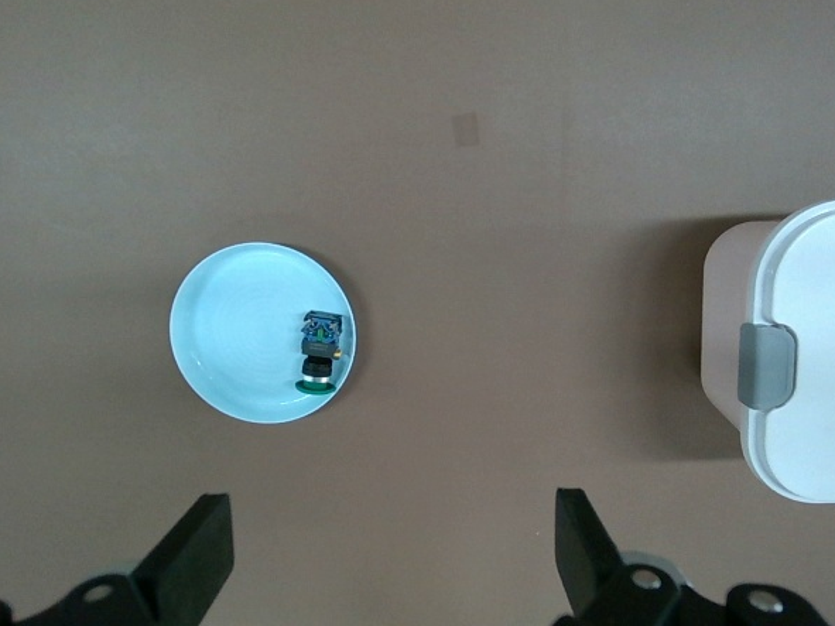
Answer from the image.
A person faces the camera. To push the grey clip toward the dark green cap located at 315,387, which way should they slide it, their left or right?
Right.
To set a block down between the dark green cap located at 315,387 and the grey clip in the image, which side of the dark green cap located at 315,387 should it go on, left or right?
Right.
